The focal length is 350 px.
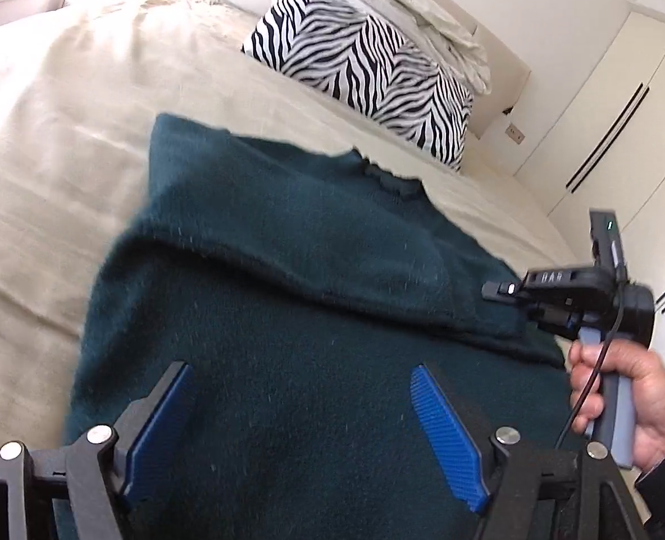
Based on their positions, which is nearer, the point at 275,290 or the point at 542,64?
the point at 275,290

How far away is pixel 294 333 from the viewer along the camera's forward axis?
18.4 centimetres

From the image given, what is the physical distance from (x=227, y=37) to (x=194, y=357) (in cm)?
82.2

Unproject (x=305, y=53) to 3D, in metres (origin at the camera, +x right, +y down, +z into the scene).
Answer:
(-0.048, -0.461, 0.627)

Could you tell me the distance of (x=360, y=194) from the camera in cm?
34.1

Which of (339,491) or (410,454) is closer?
(339,491)

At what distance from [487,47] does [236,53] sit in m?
1.640

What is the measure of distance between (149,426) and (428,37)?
1056 millimetres

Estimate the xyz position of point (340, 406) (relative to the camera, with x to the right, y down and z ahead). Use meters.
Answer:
(0.005, 0.070, 0.168)

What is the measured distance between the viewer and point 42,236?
128 mm

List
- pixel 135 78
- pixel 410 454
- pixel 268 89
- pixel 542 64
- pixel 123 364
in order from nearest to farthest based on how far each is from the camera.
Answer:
1. pixel 123 364
2. pixel 410 454
3. pixel 135 78
4. pixel 268 89
5. pixel 542 64

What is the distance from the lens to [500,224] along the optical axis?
2.078ft

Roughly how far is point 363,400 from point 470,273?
232 mm

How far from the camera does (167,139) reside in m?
0.233

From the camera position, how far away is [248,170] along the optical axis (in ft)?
0.842

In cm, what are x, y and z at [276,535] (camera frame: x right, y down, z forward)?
(-2.0, 10.5, 10.6)

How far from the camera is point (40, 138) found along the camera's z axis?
0.529ft

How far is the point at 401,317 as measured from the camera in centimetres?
23.7

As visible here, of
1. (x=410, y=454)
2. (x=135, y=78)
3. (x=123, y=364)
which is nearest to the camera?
(x=123, y=364)

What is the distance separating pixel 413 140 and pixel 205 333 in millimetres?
715

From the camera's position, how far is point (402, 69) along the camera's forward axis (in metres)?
0.697

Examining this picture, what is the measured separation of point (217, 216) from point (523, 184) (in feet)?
8.067

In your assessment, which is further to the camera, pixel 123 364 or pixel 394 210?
pixel 394 210
